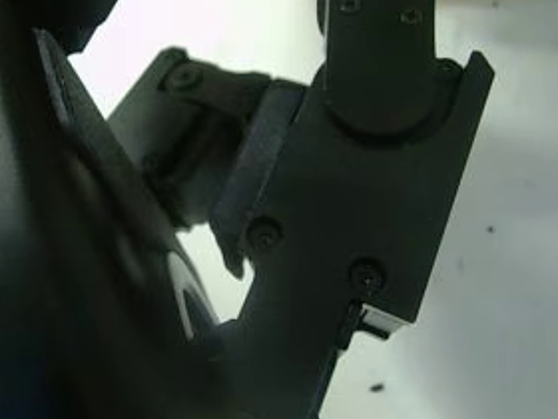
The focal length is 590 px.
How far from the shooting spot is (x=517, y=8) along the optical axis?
0.408 ft

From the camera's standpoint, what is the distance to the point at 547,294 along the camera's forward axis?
118 mm

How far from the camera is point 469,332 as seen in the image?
0.13 m

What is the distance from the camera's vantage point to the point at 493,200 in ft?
0.41

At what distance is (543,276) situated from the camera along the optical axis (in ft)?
0.39

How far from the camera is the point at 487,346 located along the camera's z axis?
12.6cm

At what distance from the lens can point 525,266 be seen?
0.12 meters
